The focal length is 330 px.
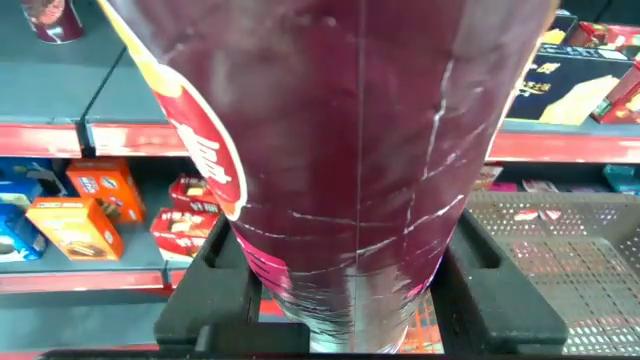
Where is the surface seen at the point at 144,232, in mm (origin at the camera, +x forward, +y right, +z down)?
(743, -393, 121)

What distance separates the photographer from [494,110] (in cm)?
4.8

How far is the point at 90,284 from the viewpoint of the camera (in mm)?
698

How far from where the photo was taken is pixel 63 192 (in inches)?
28.63

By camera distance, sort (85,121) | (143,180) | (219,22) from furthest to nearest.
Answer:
1. (143,180)
2. (85,121)
3. (219,22)

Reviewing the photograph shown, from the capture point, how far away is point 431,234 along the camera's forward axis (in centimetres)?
6.8

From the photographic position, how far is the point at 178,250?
687mm

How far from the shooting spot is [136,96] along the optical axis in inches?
16.60

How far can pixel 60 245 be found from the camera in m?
0.649

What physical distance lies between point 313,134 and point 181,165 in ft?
2.740

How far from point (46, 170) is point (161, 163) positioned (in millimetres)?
226

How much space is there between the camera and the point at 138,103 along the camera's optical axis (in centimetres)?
41.3

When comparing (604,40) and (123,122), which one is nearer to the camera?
(123,122)

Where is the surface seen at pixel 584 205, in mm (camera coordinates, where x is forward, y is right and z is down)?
(505, 412, 41)

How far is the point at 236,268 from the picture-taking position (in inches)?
3.29

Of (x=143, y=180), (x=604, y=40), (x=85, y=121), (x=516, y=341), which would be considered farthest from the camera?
(x=143, y=180)

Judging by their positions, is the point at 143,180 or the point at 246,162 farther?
the point at 143,180

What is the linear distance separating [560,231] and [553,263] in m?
0.061

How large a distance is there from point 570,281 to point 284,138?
604 millimetres

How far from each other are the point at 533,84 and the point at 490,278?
50.5 centimetres

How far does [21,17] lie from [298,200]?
0.714 meters

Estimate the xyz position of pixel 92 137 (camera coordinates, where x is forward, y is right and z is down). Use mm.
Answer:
(396, -273, -50)
